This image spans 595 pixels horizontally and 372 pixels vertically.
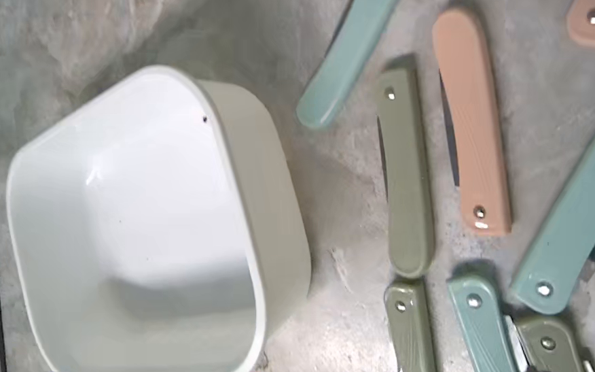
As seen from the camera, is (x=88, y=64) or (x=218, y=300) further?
(x=88, y=64)

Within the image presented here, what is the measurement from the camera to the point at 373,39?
9.08 inches

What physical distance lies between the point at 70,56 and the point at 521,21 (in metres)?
0.343

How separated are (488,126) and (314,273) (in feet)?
0.419

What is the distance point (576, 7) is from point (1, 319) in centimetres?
60.3

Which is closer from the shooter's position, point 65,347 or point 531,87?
point 531,87

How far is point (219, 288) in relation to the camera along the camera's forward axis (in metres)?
0.321

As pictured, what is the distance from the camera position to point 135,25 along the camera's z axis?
32.6 centimetres

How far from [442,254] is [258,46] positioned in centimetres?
15.1

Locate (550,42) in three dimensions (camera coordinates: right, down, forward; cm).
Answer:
(10.7, -5.7, 19.2)

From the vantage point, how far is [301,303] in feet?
0.919

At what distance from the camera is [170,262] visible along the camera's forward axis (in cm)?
34.3

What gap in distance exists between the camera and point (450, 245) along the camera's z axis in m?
0.233

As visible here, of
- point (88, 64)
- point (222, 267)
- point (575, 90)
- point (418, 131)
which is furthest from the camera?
point (88, 64)

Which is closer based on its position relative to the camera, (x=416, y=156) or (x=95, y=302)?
(x=416, y=156)

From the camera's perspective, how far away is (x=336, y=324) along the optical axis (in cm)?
27.8

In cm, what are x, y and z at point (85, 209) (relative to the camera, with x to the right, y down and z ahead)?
(-18.2, 1.8, 39.1)

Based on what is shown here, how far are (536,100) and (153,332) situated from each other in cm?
30.4

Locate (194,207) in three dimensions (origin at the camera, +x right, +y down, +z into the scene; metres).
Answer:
(-0.072, 0.012, 0.320)

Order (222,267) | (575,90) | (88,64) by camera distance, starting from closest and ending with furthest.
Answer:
1. (575,90)
2. (222,267)
3. (88,64)

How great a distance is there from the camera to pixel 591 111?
0.190 metres

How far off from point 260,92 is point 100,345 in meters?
0.242

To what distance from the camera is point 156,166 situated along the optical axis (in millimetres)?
333
